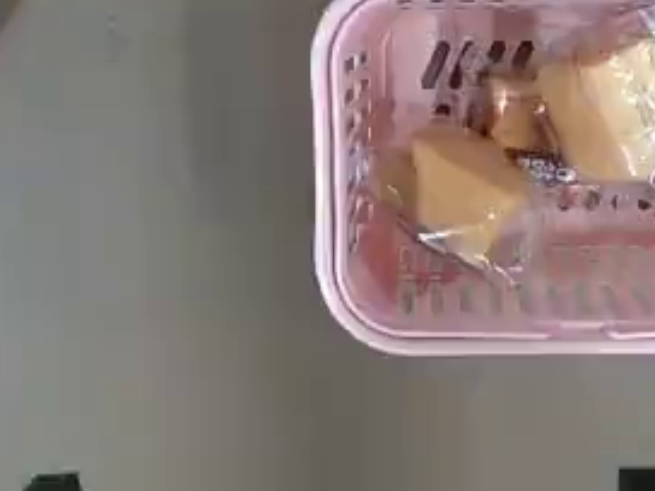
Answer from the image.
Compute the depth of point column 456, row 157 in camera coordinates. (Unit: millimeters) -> 524 mm.
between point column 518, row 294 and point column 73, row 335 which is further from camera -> Point column 73, row 335.
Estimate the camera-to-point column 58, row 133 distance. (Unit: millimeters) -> 643 mm.
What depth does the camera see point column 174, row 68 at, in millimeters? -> 623 mm.
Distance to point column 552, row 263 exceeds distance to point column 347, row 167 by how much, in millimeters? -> 93 mm.
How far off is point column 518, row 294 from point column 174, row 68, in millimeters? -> 271 mm.
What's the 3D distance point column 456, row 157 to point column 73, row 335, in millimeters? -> 315 mm.
